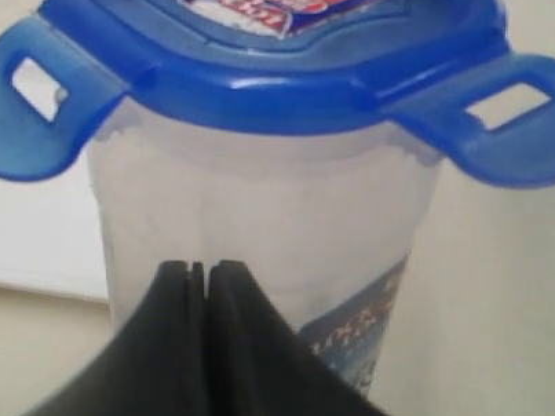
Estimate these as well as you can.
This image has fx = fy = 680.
### Looking at this photo, is the spot at (77,393) farther from the camera than the spot at (72,233)? (Y/N)
N.

### Who is nearer to the camera, the spot at (81,278) or the spot at (346,409)?
spot at (346,409)

### please estimate depth for the spot at (46,229)
Answer in m. Digits only.
0.319

